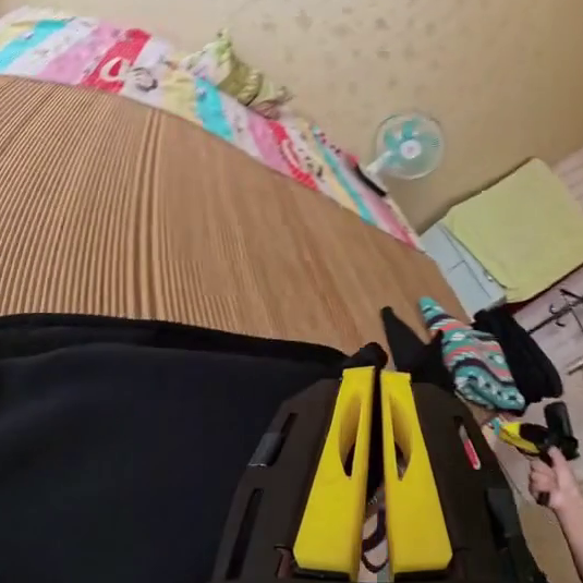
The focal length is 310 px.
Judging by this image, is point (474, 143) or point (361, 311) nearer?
point (361, 311)

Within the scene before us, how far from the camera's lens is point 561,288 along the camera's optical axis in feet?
6.730

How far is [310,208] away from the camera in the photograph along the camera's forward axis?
0.964m

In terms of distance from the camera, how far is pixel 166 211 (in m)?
0.525

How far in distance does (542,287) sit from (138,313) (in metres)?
2.766

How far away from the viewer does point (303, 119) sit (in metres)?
1.803

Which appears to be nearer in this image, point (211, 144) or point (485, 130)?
point (211, 144)

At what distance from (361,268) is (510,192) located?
249.1 cm

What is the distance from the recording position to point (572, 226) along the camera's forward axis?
196.5 cm

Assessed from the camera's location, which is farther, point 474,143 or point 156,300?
point 474,143

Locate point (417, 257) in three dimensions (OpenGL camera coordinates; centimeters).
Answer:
(61.5, 18.8, -146.7)

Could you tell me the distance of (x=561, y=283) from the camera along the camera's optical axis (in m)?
2.063

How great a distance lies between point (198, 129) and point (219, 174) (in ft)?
0.679

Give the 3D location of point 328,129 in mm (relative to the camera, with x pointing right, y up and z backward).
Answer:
(176, 1061, -1911)

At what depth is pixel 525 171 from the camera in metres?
2.361

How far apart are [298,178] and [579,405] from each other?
9.137 ft

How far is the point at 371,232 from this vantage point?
1234mm

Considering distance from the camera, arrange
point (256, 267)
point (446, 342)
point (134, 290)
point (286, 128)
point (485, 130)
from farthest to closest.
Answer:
point (485, 130), point (286, 128), point (446, 342), point (256, 267), point (134, 290)

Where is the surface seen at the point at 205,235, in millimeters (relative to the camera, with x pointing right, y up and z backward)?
(-155, 101, -558)

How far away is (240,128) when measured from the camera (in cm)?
108.0

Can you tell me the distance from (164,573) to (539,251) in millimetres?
2991

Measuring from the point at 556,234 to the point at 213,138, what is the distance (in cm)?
274.5

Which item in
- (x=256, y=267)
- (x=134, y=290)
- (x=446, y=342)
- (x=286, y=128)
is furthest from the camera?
(x=286, y=128)
